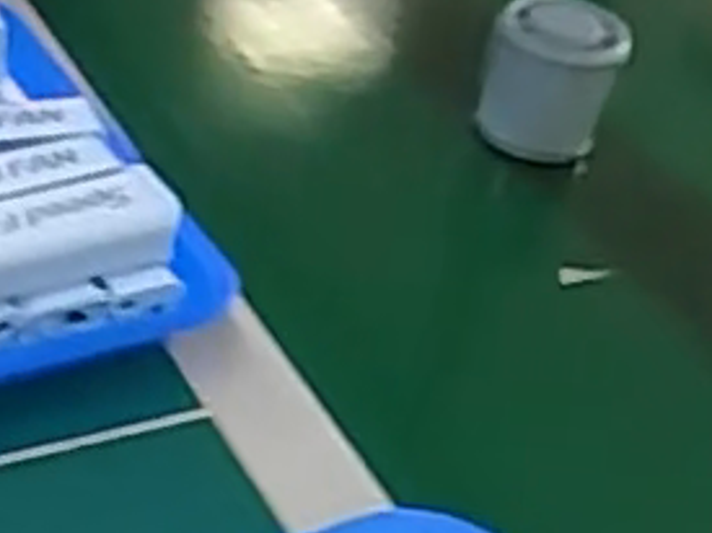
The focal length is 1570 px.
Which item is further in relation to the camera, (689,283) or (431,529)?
(689,283)

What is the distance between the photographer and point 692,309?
0.849 m

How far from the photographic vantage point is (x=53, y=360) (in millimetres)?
562

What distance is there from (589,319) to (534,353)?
0.128ft

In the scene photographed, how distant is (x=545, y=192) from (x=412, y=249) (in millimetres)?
88

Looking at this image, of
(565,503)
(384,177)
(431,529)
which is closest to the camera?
(431,529)

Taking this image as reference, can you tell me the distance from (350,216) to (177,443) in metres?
0.314

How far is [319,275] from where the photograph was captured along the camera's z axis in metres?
0.884

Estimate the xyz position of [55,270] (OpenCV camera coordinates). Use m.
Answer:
(-0.108, 0.001, 0.562)

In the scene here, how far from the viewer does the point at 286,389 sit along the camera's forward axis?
1.933ft

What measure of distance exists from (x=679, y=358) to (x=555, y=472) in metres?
0.110

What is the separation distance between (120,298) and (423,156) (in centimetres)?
25.8

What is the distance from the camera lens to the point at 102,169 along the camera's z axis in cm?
58.4

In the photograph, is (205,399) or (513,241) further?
(513,241)

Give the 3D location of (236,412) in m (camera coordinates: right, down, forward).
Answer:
(-0.044, 0.054, 0.581)

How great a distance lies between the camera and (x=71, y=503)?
20.81 inches

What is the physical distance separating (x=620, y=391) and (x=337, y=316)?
156 millimetres

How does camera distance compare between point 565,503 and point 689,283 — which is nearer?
point 689,283

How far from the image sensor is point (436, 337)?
89.0 centimetres

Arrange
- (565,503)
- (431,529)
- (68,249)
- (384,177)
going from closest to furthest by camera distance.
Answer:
(431,529)
(68,249)
(384,177)
(565,503)

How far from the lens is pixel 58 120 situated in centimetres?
61.0

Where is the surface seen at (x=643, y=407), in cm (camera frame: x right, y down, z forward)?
(15.0, 7.6, 87.7)

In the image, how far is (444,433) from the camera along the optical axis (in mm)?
928
